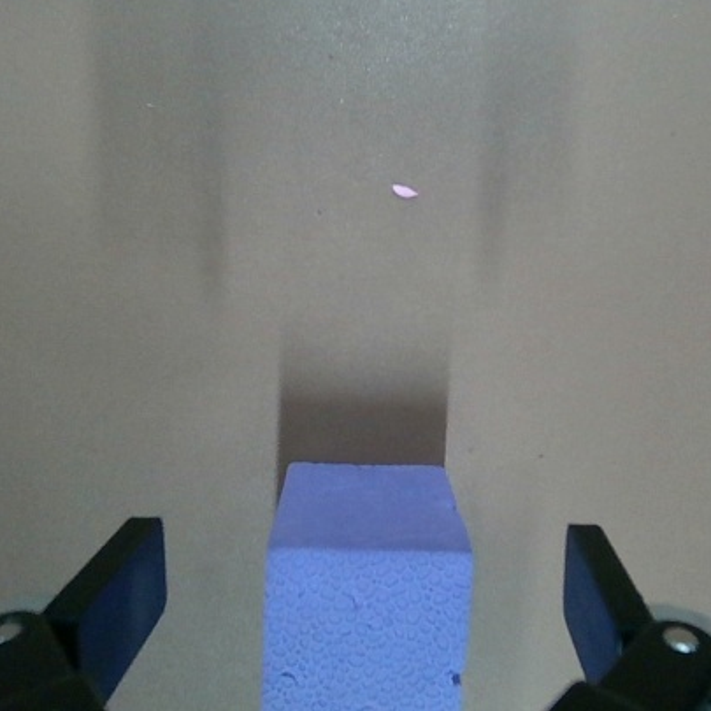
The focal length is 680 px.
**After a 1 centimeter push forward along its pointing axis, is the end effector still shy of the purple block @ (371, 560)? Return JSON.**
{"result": true}

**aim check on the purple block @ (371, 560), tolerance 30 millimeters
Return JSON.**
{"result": true}

